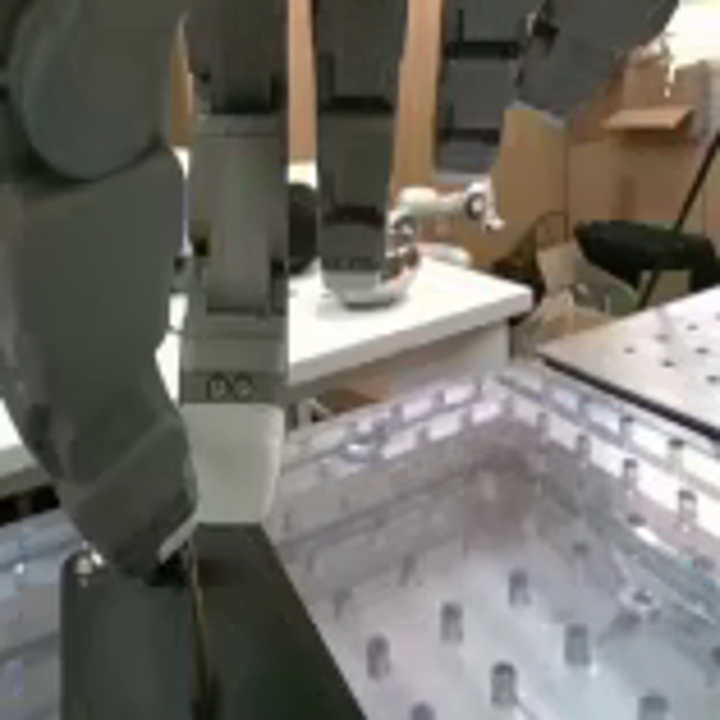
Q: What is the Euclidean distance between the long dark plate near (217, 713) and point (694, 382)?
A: About 259 mm, straight-line.
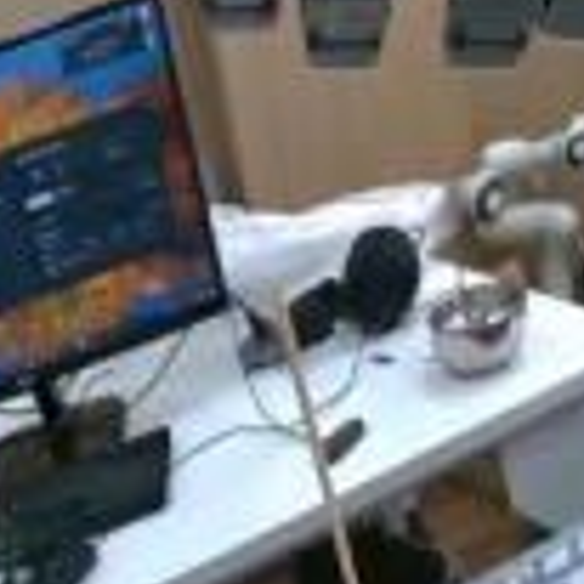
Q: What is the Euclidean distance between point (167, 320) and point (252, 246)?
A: About 159 mm, straight-line.
